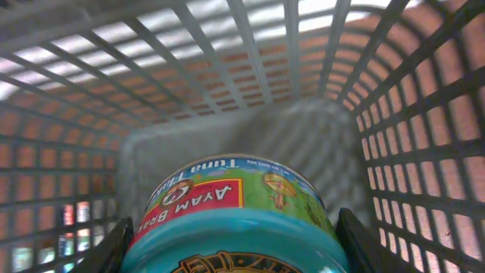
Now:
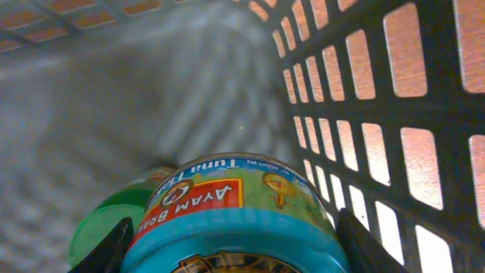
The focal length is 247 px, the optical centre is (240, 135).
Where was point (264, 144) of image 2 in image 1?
[345, 188]
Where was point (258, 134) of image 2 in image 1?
[341, 180]
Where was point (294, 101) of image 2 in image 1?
[368, 158]
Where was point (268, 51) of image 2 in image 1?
[352, 128]
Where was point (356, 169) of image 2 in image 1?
[407, 192]
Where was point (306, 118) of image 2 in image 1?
[376, 168]
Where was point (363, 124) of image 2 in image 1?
[408, 165]
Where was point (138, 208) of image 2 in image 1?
hidden
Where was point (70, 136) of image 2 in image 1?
hidden
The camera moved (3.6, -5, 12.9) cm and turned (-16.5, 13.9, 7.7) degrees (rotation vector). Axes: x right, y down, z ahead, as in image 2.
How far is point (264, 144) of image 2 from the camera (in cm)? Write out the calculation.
Same point in image 1: (345, 188)
Lens distortion: small
Without the rotation = (345, 188) rotated by (16.5, -13.9, -7.7) degrees = (280, 105)
Parallax in y = 105 - 144 = -39 px
Pixels from centre = 105 - 135 = -30 px
Depth = (focal length · move down - pixels from centre · move ahead) / parallax = (247 · (-5) - (-30) · 12.9) / (-39) = (-1235 - (-387)) / (-39) = -848 / (-39) = 21.7 cm
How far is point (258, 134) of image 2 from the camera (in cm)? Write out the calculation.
Same point in image 1: (341, 180)
Lens distortion: small
Without the rotation = (341, 180) rotated by (16.5, -13.9, -7.7) degrees = (276, 98)
Parallax in y = 98 - 134 = -36 px
Pixels from centre = 98 - 135 = -37 px
Depth = (focal length · move down - pixels from centre · move ahead) / parallax = (247 · (-5) - (-37) · 12.9) / (-36) = (-1235 - (-477.3)) / (-36) = -757.7 / (-36) = 21.0 cm
